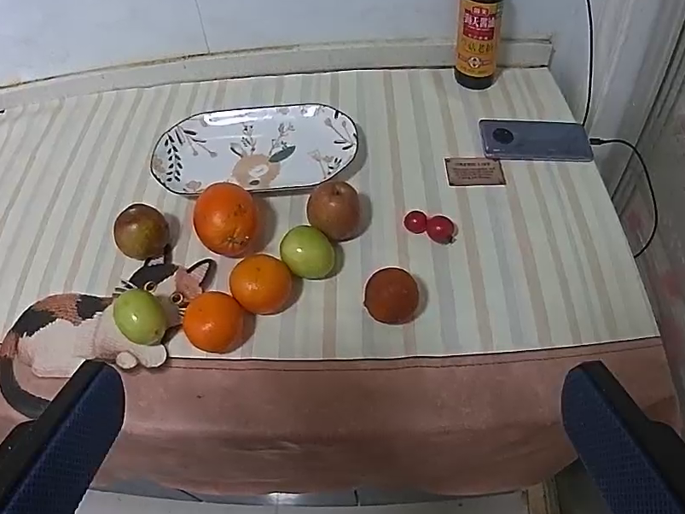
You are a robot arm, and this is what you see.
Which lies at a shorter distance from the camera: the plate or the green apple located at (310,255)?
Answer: The green apple.
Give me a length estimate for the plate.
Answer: 28.0 cm.
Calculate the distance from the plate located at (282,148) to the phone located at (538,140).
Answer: 35.0 cm.
